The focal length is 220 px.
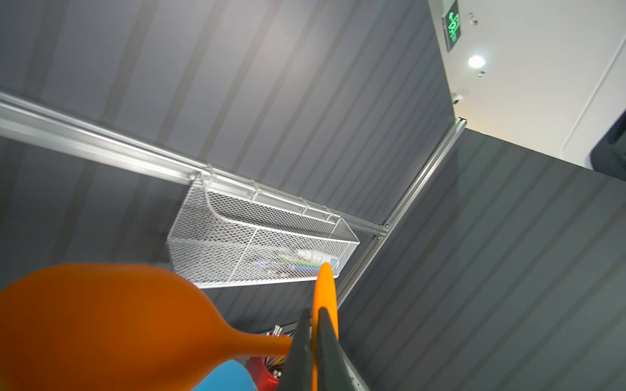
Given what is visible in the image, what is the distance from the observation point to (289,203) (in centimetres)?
47.7

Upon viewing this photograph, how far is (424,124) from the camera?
701 millimetres

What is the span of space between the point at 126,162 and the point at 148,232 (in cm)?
13.4

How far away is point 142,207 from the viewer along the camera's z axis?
333 mm

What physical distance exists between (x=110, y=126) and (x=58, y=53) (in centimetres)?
7.3

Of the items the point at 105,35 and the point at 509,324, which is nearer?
the point at 105,35

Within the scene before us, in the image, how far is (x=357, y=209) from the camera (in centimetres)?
72.5

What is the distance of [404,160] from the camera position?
74.1 cm

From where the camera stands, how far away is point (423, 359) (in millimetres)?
756

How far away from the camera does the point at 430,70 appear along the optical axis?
0.575m

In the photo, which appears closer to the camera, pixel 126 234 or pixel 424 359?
pixel 126 234

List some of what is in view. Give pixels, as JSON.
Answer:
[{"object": "orange spoon", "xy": [101, 325]}]

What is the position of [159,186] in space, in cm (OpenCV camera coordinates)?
(-23.3, -1.3, 33.2)

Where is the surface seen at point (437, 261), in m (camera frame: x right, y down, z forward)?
(0.445, 0.221, 0.790)

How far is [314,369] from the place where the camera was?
0.074 metres

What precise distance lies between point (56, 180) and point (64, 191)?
0.049ft

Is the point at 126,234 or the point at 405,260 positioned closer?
the point at 126,234

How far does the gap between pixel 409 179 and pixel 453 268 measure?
32.8 cm
